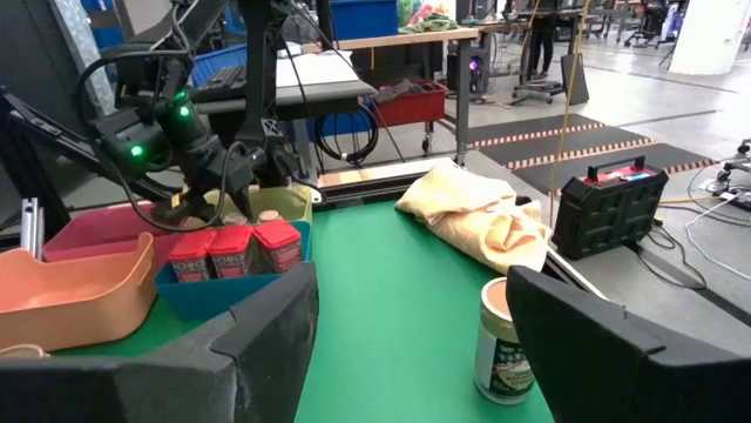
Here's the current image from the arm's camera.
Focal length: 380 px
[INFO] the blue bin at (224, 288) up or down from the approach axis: down
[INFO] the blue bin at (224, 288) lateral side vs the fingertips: left
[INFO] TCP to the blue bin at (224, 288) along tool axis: 30 centimeters
